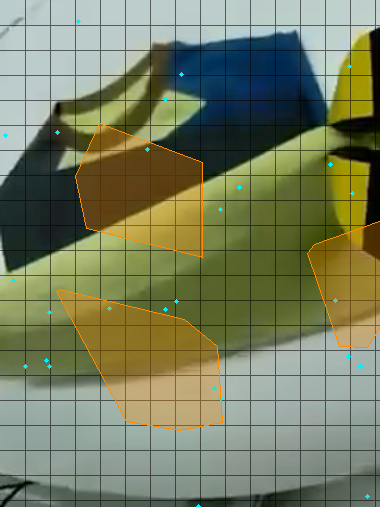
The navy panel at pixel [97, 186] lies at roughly 31.8 cm from the camera.
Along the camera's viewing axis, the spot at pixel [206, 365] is 28.2 cm out.
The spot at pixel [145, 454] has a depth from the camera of 30.2 cm.
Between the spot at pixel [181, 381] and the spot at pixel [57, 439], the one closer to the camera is the spot at pixel [181, 381].
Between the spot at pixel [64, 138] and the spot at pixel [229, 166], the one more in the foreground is the spot at pixel [229, 166].
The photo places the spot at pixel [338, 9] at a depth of 23.7 cm.
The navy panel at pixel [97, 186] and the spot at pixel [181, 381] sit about 17.8 cm from each other.
